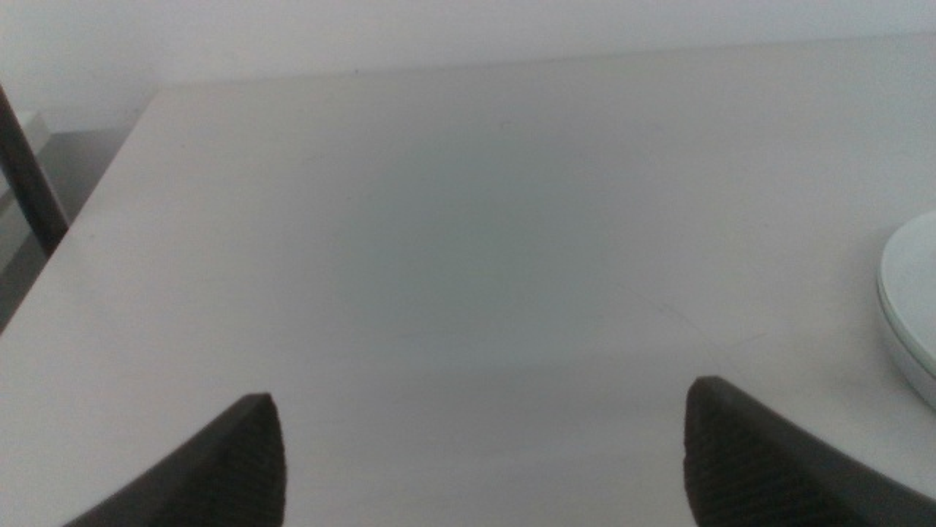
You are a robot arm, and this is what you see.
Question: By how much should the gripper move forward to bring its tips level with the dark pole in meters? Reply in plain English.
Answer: Something like 0.302 metres.

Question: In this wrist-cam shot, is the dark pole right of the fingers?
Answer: No

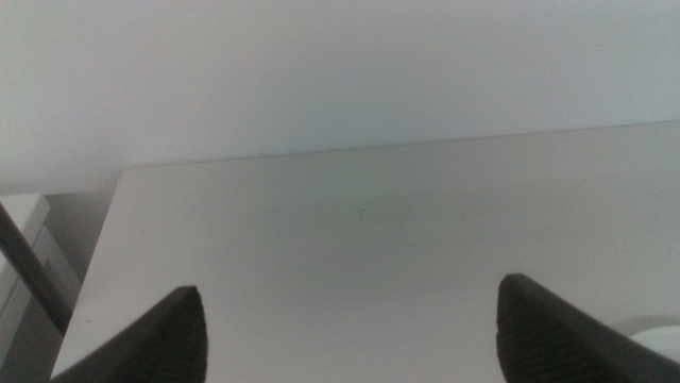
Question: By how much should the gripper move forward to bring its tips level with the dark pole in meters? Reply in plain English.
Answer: Something like 0.264 metres.

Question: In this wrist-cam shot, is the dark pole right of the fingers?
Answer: No

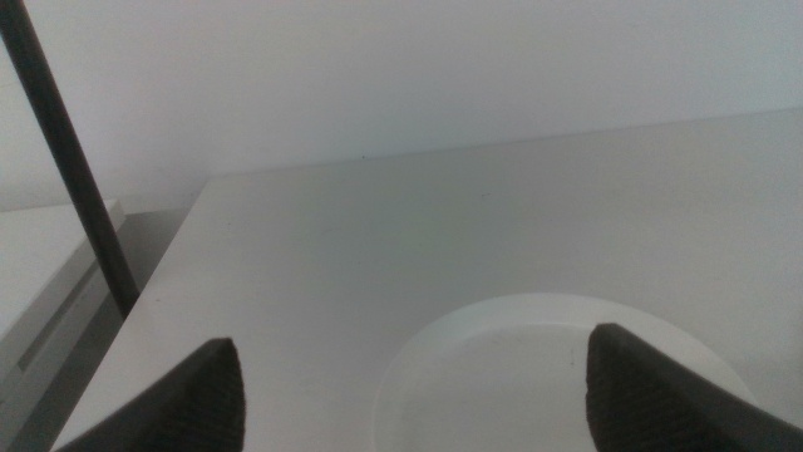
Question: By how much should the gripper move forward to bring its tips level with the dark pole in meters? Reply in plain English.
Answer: Something like 0.278 metres.

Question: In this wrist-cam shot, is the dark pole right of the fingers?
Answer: No

